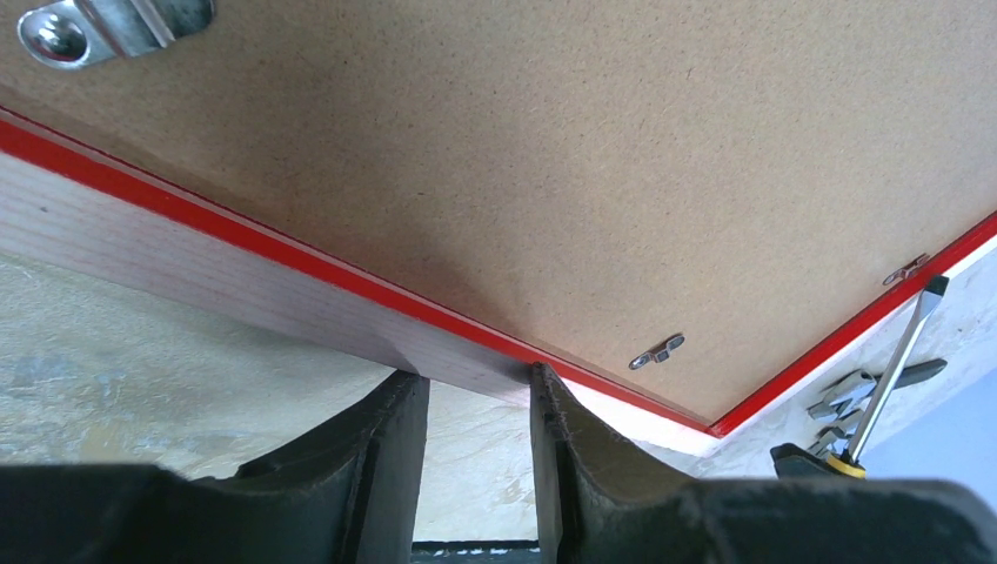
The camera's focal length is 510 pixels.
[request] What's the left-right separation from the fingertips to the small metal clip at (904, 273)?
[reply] Close to 19.6 centimeters right.
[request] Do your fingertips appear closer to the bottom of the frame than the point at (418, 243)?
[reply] Yes.
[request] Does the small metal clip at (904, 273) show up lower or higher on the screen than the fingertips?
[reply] In the picture, the small metal clip at (904, 273) appears higher than the fingertips.
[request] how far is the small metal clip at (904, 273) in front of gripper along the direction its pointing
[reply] Looks like 8.0 centimeters.
